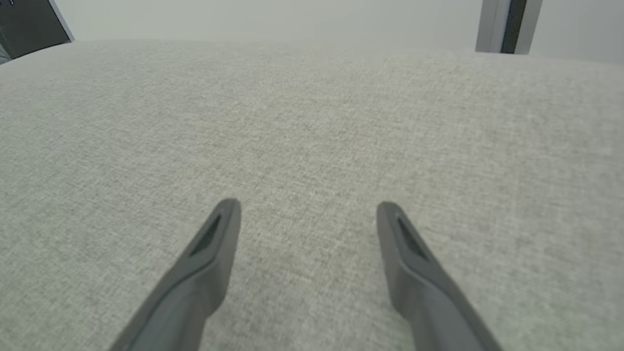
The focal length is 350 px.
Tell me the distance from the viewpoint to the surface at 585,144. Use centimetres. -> Roughly 14.0 centimetres
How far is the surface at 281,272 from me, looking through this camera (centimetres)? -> Roughly 11.0 centimetres
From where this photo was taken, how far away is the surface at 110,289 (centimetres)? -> Roughly 11.4 centimetres
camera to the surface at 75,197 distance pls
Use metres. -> Roughly 0.158 metres
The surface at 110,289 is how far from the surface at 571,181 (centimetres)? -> Roughly 16.6 centimetres
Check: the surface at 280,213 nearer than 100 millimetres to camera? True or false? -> False
